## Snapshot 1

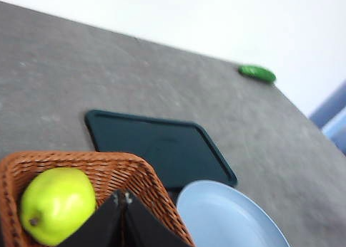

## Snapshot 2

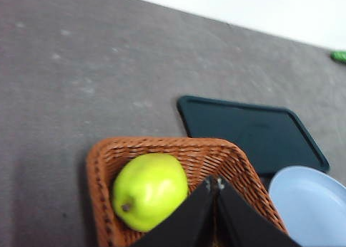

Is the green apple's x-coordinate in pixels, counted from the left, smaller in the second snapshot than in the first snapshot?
No
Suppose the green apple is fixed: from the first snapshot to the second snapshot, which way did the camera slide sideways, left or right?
Left
